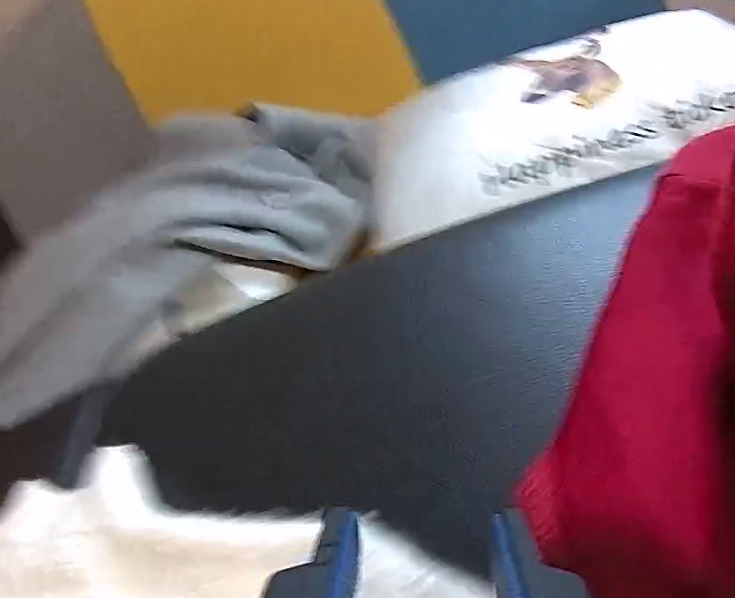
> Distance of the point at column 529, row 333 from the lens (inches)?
8.2 in.
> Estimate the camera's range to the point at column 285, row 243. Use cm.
61.6 cm.
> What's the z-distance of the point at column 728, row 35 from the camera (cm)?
44.3 cm.
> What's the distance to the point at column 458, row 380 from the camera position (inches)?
8.2 in.
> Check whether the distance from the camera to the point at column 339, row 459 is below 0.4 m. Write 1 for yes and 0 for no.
1
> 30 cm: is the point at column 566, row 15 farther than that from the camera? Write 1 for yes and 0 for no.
1
